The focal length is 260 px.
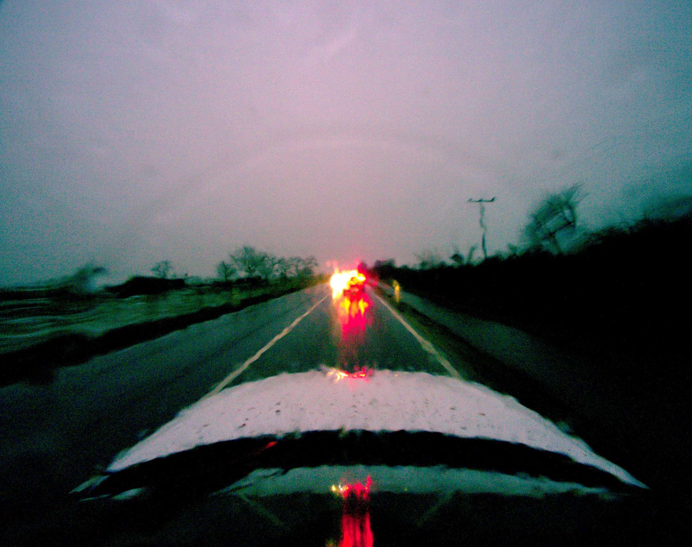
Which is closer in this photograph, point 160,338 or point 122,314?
point 160,338

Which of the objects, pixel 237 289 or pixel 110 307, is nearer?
pixel 237 289

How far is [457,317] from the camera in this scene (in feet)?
30.1

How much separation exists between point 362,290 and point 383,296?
12.3 feet

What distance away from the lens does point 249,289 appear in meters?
24.0

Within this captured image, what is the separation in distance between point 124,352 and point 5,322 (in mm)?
21219

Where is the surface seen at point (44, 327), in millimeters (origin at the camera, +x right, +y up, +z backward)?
(-16913, -3042, -14298)

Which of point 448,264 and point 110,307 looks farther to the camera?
point 110,307

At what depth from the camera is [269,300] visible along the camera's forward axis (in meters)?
17.8

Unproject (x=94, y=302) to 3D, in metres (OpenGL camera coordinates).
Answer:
(-29.33, -3.46, -29.57)

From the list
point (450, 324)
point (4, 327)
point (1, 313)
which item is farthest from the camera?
point (1, 313)

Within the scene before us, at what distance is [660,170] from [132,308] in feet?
104

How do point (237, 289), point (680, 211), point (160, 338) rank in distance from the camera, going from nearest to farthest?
point (680, 211) → point (160, 338) → point (237, 289)

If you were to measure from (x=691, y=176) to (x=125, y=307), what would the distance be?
3409 centimetres

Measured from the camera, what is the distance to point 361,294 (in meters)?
20.8

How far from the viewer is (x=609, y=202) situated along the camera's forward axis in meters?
6.51

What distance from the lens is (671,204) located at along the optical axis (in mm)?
5338

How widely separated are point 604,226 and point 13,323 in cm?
3087

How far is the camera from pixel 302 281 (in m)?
46.8

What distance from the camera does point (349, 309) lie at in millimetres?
20333

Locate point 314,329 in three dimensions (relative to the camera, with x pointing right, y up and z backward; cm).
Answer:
(-99, -153, -692)

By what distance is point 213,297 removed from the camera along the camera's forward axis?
3112cm

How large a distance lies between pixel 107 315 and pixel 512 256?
55822 millimetres
